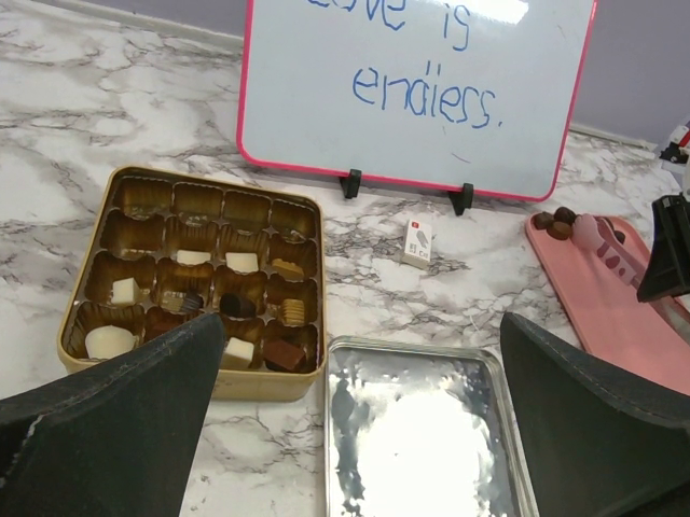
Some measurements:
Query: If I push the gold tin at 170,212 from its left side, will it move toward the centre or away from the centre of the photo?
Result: Toward the centre
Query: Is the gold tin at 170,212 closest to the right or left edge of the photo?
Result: Left
